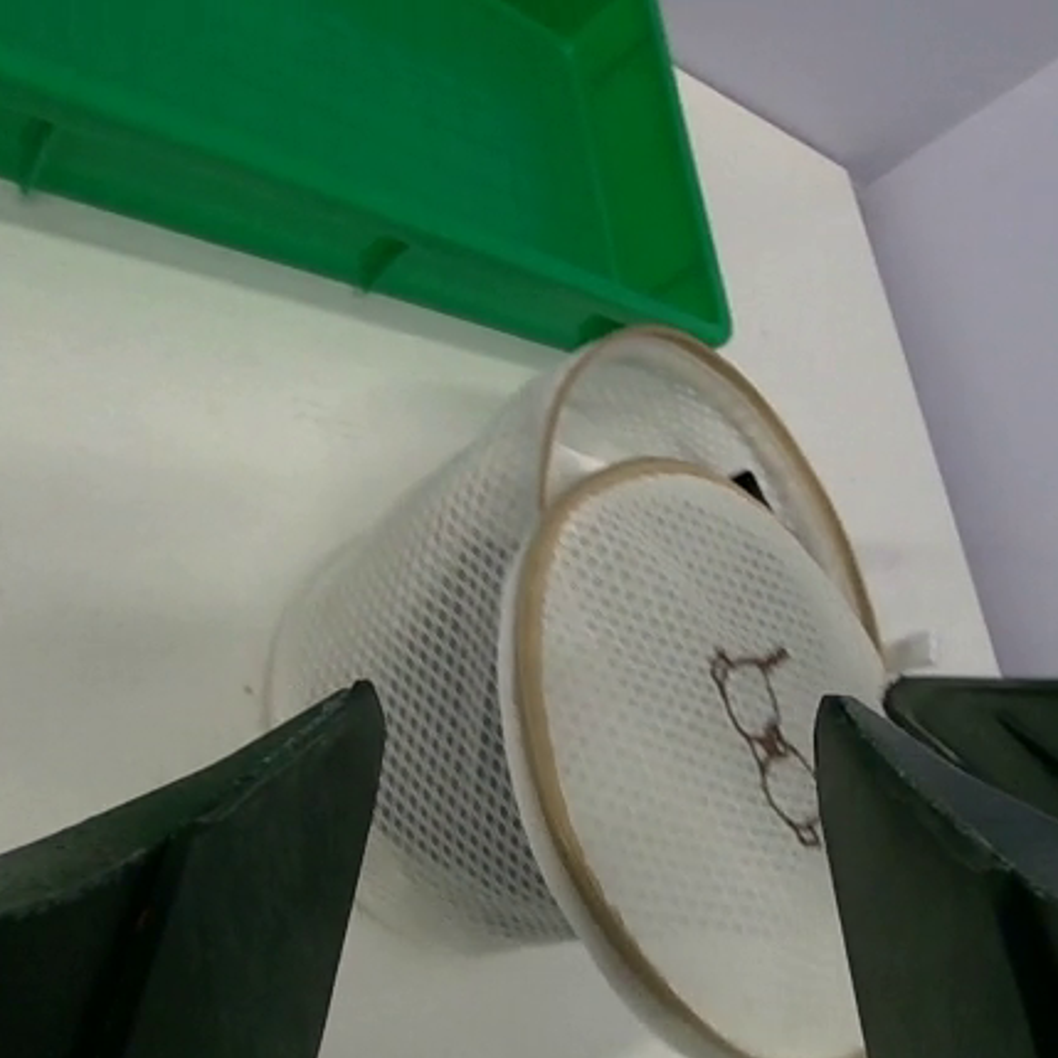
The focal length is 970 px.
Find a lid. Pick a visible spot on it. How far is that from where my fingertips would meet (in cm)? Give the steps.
Where the fingertips would meet: pixel (596, 710), depth ≈ 14.9 cm
Lid: pixel (679, 637), depth ≈ 24.4 cm
Ahead = object depth - fingertip depth = 24.4 - 14.9 = 9.5 cm
Right of the fingertips ≈ 1.7 cm
Down from the fingertips ≈ -0.7 cm
Total distance = sqrt(ahead^2 + right^2 + down^2) = sqrt(9.5^2 + 1.7^2 + (-0.7)^2) = 9.7 cm
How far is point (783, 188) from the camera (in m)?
0.734
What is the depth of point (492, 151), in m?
0.496
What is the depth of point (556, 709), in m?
0.211
